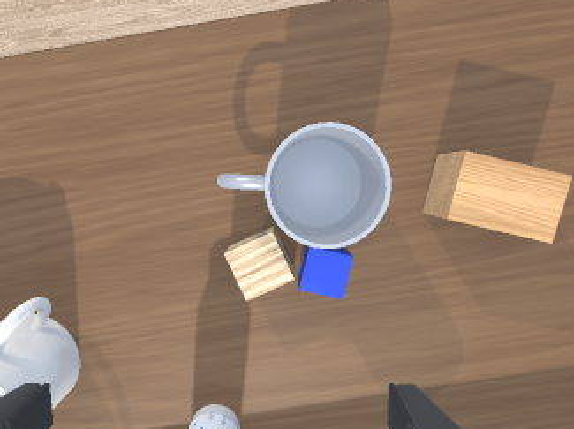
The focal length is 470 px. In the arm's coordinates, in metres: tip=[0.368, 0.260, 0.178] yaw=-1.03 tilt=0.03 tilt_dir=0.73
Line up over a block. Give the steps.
Block: at (260, 263)
Where the gripper would land: (261, 260)
Gap right in the picture ≈ -0.002 m
Gap up in the picture ≈ -0.003 m
Picture right, in the arm's axes = (cos(yaw), sin(yaw)) = (cos(-1.03), sin(-1.03)) = (0.515, -0.857)
Picture up, in the arm's axes = (-sin(yaw), cos(yaw)) = (0.857, 0.515)
Move = gap right × picture right + gap up × picture up = -0.002 × (0.515, -0.857) + (-0.003) × (0.857, 0.515) = (-0.004, 0.000) m
New position = tip + move = (0.368, 0.260) + (-0.004, 0.000) = (0.364, 0.260) m
Distance to move = √((-0.004)² + 0.000²) = 0.004 m
Lined up before the move (within 0.02 m)? 0.004 < 0.02, so yes
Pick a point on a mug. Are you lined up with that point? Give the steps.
Mug: at (324, 184)
Where the gripper would land: (261, 260)
Gap right in the picture ≈ 0.050 m
Gap up in the picture ≈ 0.058 m
Picture right, in the arm's axes = (cos(yaw), sin(yaw)) = (cos(-1.03), sin(-1.03)) = (0.515, -0.857)
Picture up, in the arm's axes = (-sin(yaw), cos(yaw)) = (0.857, 0.515)
Move = gap right × picture right + gap up × picture up = 0.050 × (0.515, -0.857) + 0.058 × (0.857, 0.515) = (0.075, -0.013) m
New position = tip + move = (0.368, 0.260) + (0.075, -0.013) = (0.443, 0.247) m
Distance to move = √(0.075² + (-0.013)²) = 0.076 m
Lined up (within 0.02 m)? 0.076 ≥ 0.02, so no
